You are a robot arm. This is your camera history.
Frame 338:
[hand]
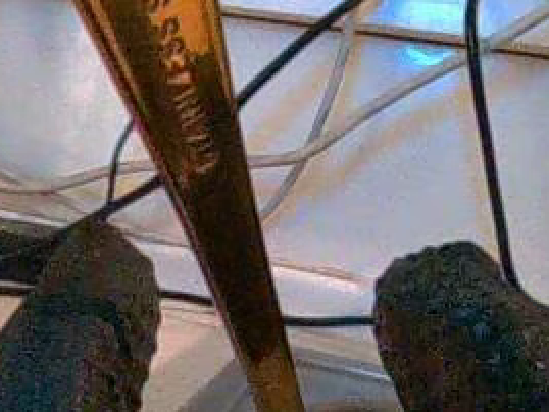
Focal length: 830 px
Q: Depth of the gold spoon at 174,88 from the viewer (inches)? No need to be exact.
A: around 3 inches
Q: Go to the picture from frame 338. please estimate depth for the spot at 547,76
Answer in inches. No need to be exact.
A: around 20 inches
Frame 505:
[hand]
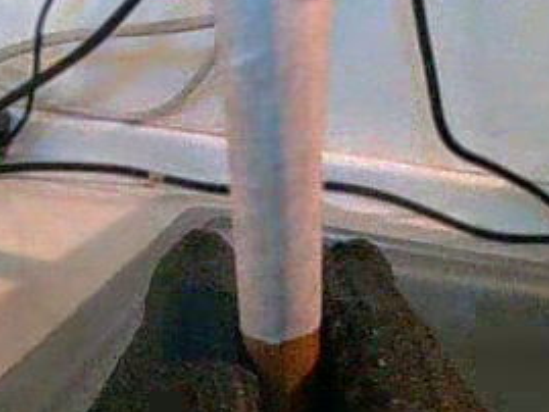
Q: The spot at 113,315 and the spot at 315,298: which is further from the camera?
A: the spot at 113,315
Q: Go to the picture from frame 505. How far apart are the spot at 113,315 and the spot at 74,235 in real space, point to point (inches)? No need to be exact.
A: around 4 inches
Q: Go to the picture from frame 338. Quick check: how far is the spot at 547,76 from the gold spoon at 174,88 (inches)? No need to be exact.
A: around 19 inches
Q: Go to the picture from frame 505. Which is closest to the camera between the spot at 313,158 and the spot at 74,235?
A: the spot at 313,158
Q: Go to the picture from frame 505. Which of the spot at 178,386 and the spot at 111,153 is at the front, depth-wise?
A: the spot at 178,386
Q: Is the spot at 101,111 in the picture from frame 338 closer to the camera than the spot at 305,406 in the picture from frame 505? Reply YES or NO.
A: NO
